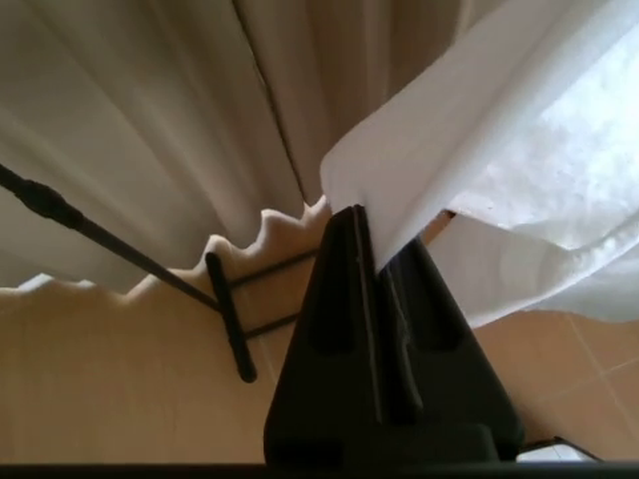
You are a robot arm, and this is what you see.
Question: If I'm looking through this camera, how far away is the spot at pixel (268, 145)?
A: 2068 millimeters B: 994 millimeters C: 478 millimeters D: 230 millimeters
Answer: B

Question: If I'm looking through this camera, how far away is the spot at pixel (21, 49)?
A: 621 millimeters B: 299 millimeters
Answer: A

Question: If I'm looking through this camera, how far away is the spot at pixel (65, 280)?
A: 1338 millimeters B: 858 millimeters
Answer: A

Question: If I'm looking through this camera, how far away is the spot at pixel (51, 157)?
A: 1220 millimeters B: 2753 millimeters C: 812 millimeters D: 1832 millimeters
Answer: C

